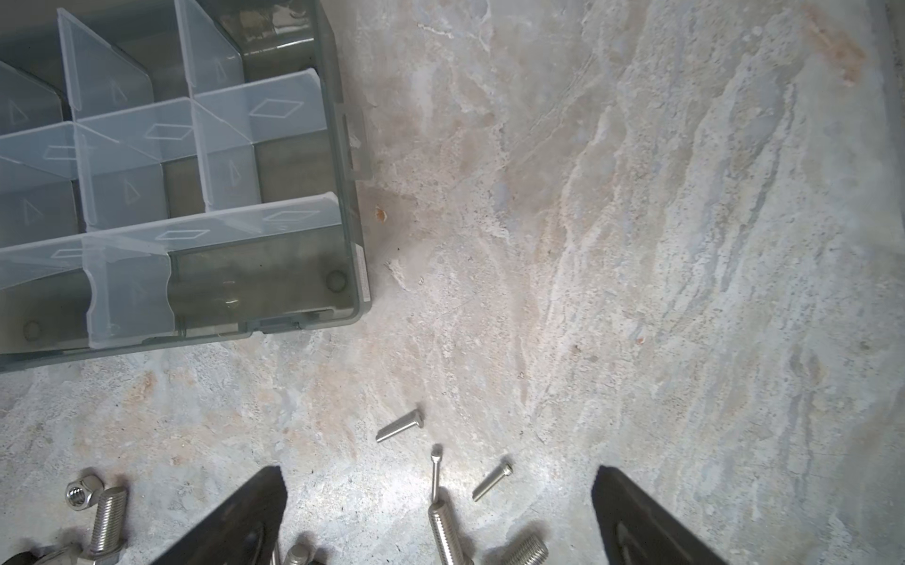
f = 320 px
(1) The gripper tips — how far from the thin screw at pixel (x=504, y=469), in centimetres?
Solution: Around 14.8cm to the thin screw at pixel (x=504, y=469).
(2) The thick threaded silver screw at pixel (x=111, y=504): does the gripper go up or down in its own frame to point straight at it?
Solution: In the gripper frame, pointing straight at the thick threaded silver screw at pixel (x=111, y=504) requires the gripper to move down.
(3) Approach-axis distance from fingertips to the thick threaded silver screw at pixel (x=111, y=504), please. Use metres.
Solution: Something like 0.092m.
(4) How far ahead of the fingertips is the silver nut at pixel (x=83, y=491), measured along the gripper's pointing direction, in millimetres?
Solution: 102mm ahead.
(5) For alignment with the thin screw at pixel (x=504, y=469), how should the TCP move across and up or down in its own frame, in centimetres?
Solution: To center the thin screw at pixel (x=504, y=469) on the tool axis, the gripper moves 4.9cm to the right and 10.9cm down.
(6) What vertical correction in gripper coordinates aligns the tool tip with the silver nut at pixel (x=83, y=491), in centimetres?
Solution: The up/down offset of the silver nut at pixel (x=83, y=491) from the tool axis, in gripper coordinates, is 14.8cm down.
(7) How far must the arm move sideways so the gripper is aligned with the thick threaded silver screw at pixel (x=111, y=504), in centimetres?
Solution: Roughly 24.8cm to the left for the thick threaded silver screw at pixel (x=111, y=504).
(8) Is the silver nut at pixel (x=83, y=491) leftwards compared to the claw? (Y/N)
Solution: Y.
